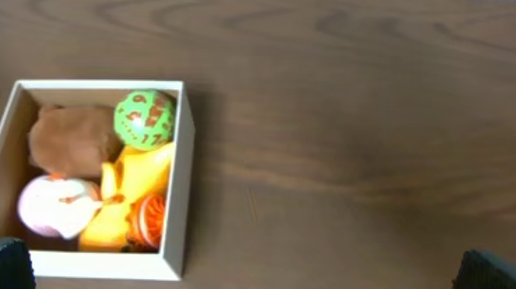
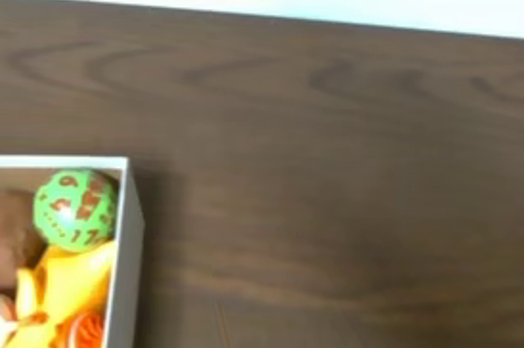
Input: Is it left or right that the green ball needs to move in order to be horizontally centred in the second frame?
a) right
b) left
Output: a
